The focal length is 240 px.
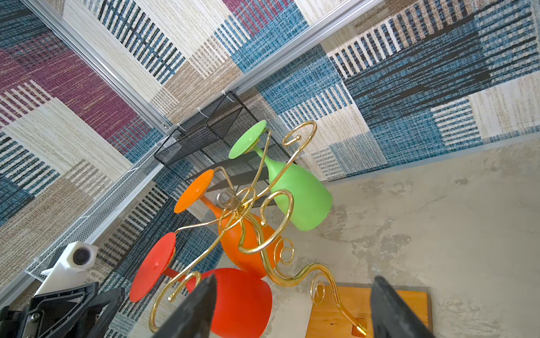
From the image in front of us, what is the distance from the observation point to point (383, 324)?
8.1cm

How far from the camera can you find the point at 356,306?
0.429 metres

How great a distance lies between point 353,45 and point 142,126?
29.03 inches

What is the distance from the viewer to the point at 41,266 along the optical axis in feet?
2.065

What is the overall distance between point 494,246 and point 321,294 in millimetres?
309

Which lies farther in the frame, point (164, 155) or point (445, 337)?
point (164, 155)

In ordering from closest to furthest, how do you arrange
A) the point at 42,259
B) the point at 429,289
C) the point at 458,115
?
1. the point at 429,289
2. the point at 458,115
3. the point at 42,259

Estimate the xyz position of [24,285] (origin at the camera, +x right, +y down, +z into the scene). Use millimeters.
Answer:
(-544, 241, 614)

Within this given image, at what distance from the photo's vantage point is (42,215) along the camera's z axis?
67.5cm

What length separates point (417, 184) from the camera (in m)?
0.524

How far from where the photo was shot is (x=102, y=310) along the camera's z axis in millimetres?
309

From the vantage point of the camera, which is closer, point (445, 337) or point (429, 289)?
point (445, 337)

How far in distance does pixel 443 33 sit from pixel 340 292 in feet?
1.620

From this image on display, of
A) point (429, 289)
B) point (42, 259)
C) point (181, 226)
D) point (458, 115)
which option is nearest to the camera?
point (429, 289)

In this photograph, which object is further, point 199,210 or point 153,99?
point 199,210

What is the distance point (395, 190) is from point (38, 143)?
91.7 centimetres

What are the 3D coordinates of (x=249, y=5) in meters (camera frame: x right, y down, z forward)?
(-0.042, -0.322, 0.500)

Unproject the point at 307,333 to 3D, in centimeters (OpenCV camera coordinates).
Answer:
(7.2, 28.4, 46.1)

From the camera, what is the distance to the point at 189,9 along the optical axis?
556mm

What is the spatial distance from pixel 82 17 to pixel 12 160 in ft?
1.289

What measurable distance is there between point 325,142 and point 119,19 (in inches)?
24.77

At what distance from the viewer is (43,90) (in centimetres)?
71.7

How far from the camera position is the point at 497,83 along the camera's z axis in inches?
16.27
